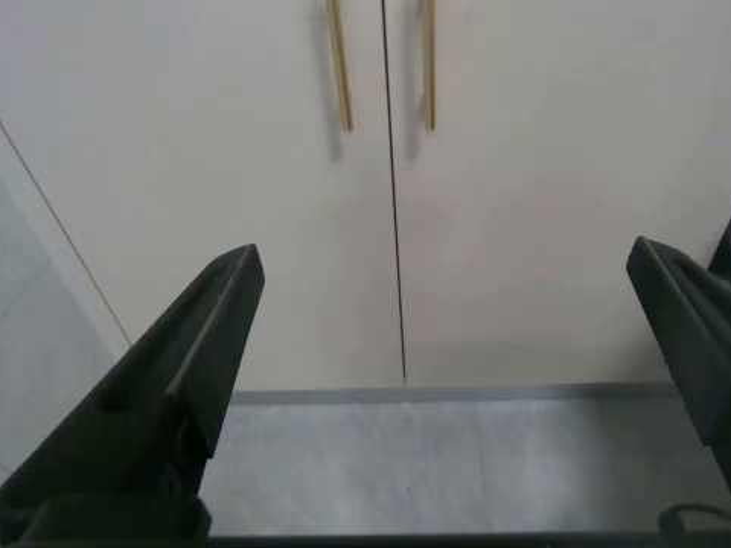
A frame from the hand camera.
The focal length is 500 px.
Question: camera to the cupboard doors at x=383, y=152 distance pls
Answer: 0.512 m

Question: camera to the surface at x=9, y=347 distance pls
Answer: 0.565 m

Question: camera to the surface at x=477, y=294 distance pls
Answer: 0.638 m

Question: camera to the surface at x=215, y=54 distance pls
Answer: 0.457 m

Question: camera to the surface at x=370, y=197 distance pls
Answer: 0.547 m

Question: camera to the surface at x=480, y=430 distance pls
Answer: 0.818 m

